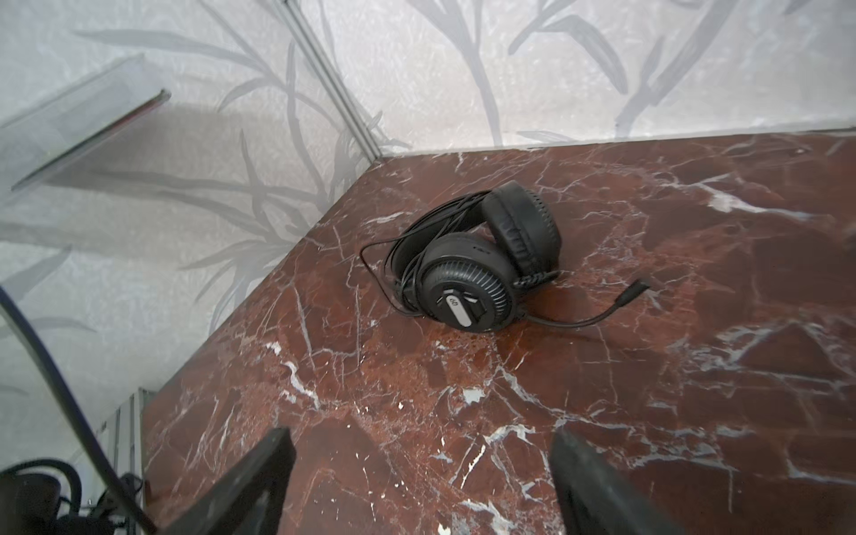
Could a small rightward step, from the camera's view, help line the gripper up with the back headset? yes
A gripper heading camera-right to come level with the smooth earcup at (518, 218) halts here. Which error is this, overshot or stopped short? stopped short
